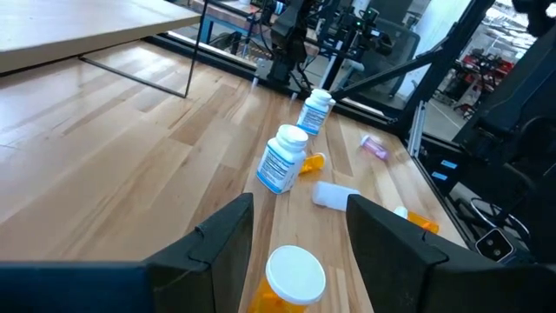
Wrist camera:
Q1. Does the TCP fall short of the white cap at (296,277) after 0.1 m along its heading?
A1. No

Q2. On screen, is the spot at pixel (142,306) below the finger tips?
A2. Yes

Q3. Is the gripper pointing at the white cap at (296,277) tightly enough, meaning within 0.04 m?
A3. No

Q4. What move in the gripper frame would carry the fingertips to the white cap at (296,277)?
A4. Right 0.002 m, down 0.093 m, forward 0.063 m

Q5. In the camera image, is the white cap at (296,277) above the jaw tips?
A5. No

